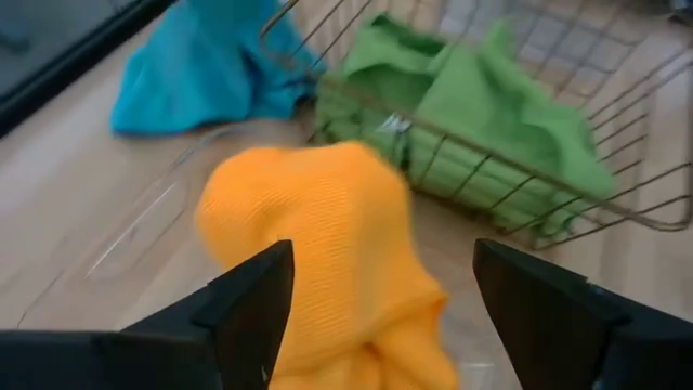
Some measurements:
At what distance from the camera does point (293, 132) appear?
Around 35.0 centimetres.
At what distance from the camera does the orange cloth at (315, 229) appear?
Around 17.5 centimetres.
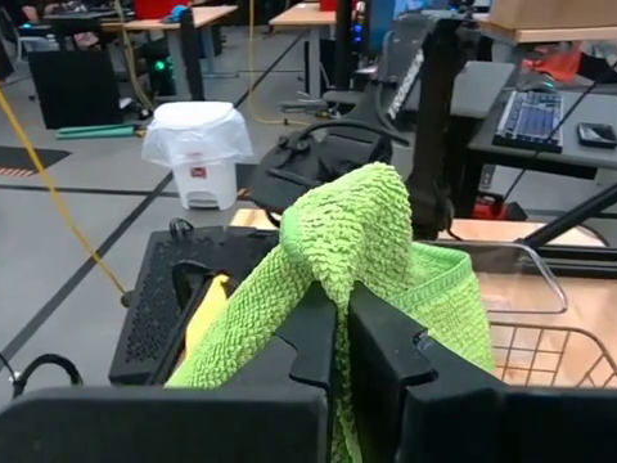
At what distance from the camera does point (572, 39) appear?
Around 199.9 centimetres.
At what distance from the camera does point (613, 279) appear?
Around 72.8 centimetres.
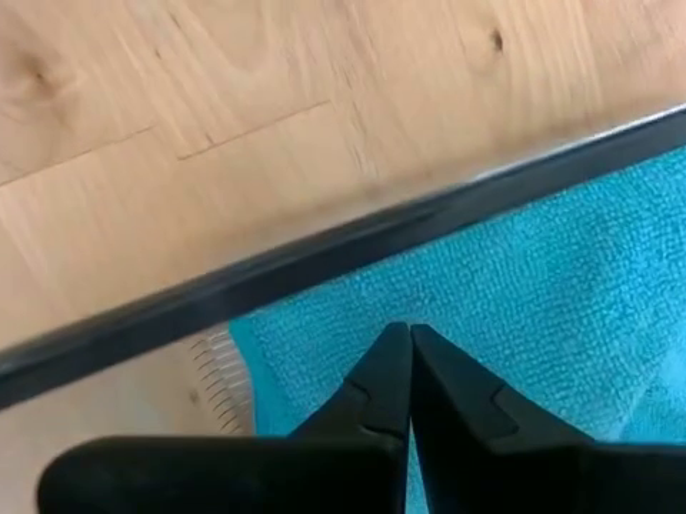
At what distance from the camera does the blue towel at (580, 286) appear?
Around 14.6 centimetres.
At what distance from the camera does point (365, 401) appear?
Around 6.6 centimetres.
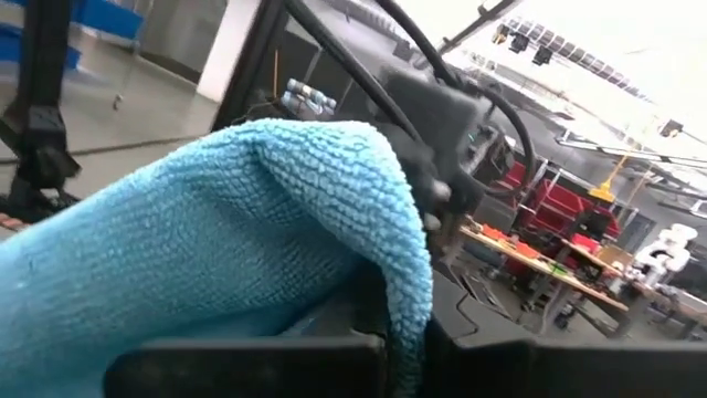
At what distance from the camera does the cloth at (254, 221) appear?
Around 8.5 centimetres.
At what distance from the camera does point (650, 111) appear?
Around 408.4 centimetres.
